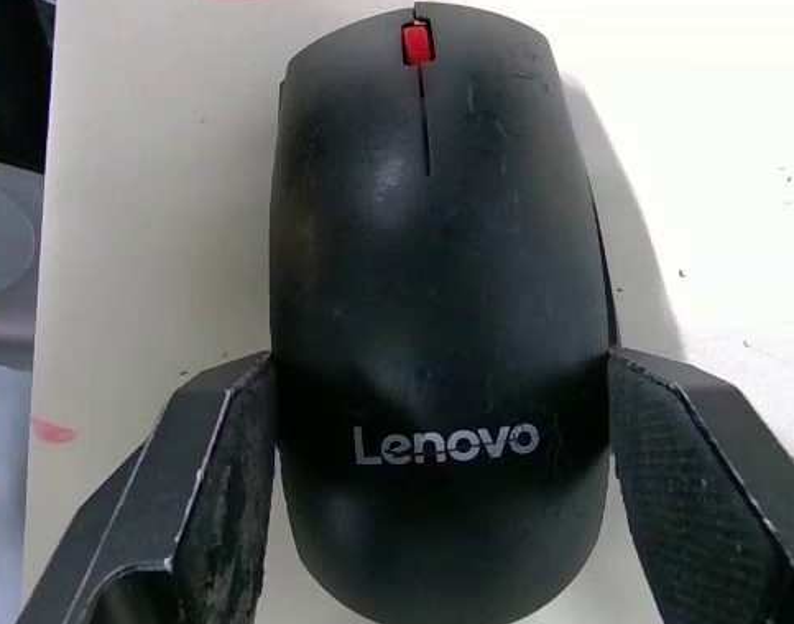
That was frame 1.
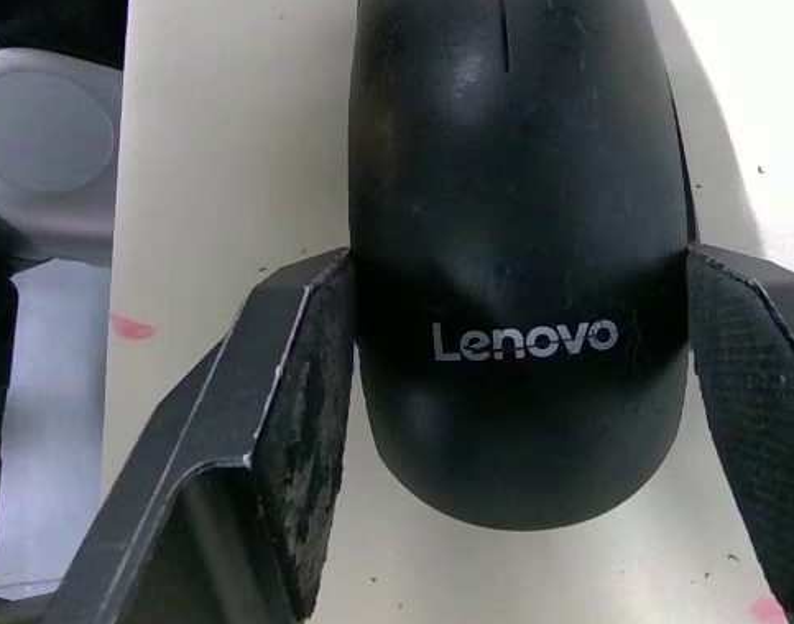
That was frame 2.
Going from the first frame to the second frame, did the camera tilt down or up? down
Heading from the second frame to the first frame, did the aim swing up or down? up
